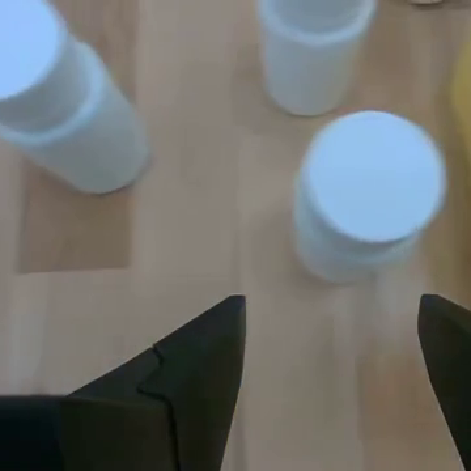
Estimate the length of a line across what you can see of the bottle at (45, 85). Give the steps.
Actual size ~ 3.8 cm
Opposite edges: (0, 137), (83, 43)
Size in pixels = sqrt((83 - 0)**2 + (137 - 43)**2) = 125 px
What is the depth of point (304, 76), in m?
0.16
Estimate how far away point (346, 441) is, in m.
0.16
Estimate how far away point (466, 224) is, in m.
0.18
